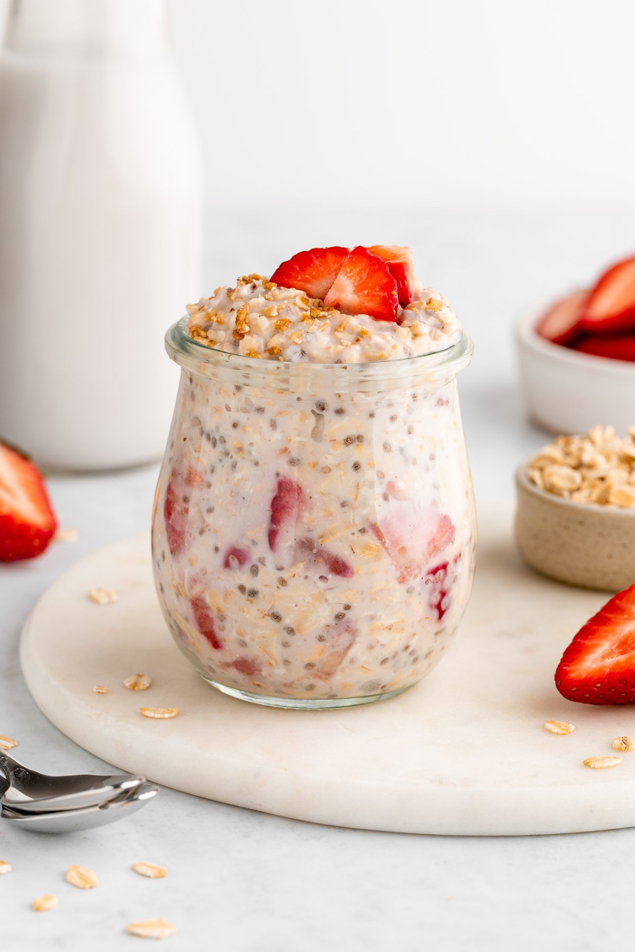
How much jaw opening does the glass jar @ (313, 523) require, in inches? 2.8in.
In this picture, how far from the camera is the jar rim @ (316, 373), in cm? 40.1cm.
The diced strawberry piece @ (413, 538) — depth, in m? 0.416m.
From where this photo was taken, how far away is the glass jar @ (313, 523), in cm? 40.8cm.
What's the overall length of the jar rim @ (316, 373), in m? 0.064m.
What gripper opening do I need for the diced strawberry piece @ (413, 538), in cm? 1.5cm.
